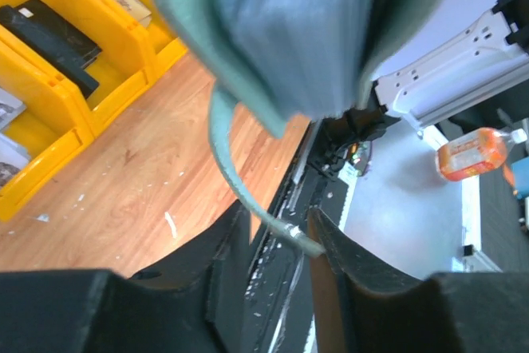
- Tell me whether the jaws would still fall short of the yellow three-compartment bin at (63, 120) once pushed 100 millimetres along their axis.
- yes
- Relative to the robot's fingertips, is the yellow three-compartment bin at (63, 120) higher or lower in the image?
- higher
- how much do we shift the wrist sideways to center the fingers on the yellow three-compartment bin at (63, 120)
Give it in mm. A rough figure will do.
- 232 millimetres left
